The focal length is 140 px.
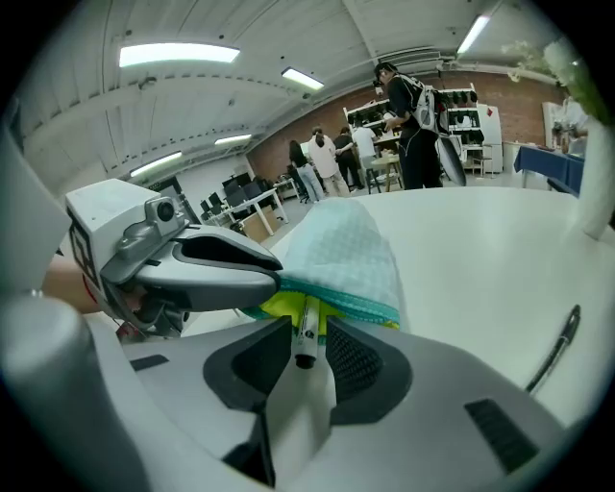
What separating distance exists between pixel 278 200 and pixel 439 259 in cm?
286.5

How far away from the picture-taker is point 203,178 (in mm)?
4182

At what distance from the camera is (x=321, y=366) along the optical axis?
0.320 feet

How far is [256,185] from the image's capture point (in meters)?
2.497

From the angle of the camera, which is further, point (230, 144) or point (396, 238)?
point (230, 144)

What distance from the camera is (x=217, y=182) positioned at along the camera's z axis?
4.583 meters

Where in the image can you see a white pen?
(306, 327)

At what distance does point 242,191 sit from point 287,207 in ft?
6.878

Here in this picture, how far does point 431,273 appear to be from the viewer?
0.127m

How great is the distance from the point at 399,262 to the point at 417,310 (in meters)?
0.068

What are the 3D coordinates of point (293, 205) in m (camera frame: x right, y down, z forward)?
(-0.467, -1.225, 4.308)

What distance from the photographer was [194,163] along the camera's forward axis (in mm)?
3629

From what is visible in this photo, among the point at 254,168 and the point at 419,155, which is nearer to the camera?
the point at 419,155

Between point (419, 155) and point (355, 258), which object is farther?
point (419, 155)

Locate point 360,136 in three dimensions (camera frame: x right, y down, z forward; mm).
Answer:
(1087, -2280, 2542)

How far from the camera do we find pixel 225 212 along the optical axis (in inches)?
117.27

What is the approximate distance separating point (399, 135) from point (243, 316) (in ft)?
12.990

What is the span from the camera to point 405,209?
10.19 inches
